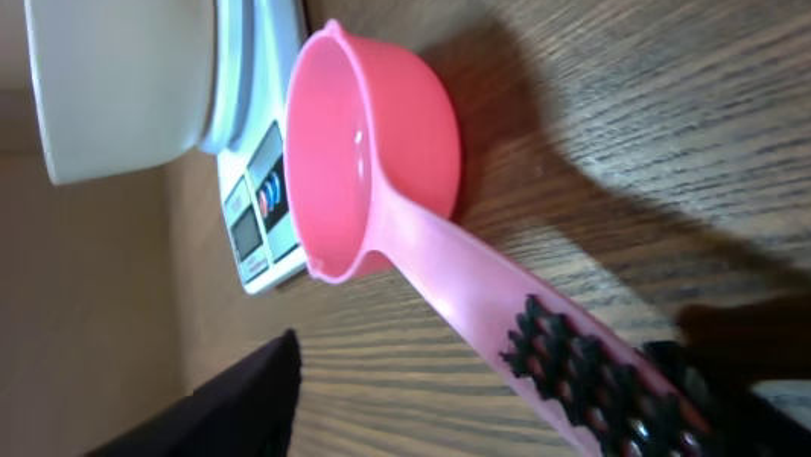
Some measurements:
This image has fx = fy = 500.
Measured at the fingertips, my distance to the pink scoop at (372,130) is 58 mm.
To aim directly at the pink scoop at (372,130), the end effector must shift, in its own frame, up.
